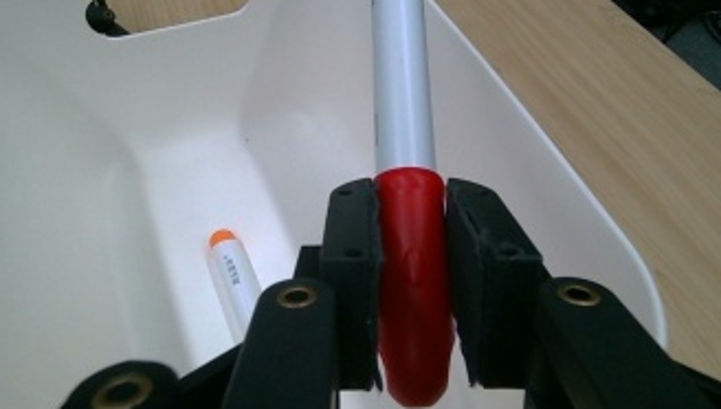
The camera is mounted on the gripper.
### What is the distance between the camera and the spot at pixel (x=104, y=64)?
About 0.254 m

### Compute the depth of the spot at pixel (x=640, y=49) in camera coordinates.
About 0.417 m

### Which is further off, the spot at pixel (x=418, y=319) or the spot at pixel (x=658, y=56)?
The spot at pixel (x=658, y=56)

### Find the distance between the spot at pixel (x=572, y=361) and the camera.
About 0.057 m

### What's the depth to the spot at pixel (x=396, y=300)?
About 0.091 m

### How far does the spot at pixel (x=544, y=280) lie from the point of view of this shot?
About 0.073 m

